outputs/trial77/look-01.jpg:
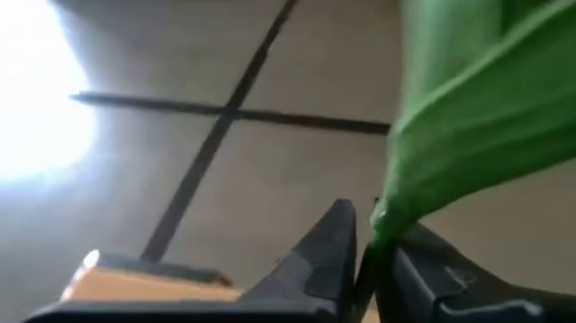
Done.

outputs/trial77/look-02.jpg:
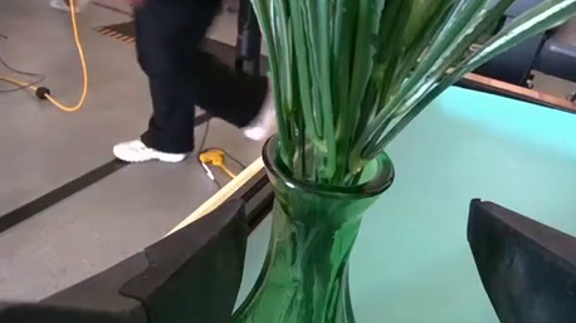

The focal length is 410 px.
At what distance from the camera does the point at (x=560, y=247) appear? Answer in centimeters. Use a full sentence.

The point at (x=560, y=247) appears at a camera distance of 7 cm.

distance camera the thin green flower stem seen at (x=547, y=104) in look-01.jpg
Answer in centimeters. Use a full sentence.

The distance from the camera to the thin green flower stem seen at (x=547, y=104) in look-01.jpg is 7 cm.

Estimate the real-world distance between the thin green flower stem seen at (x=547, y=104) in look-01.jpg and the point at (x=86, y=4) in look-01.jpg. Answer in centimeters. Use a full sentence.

The direct distance between the thin green flower stem seen at (x=547, y=104) in look-01.jpg and the point at (x=86, y=4) in look-01.jpg works out to 314 cm.

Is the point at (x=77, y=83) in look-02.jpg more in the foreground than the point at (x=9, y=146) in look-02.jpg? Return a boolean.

False

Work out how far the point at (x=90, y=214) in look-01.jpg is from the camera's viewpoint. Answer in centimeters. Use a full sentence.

The image puts the point at (x=90, y=214) in look-01.jpg at a depth of 156 cm.

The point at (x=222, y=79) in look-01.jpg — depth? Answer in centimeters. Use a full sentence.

The image puts the point at (x=222, y=79) in look-01.jpg at a depth of 203 cm.

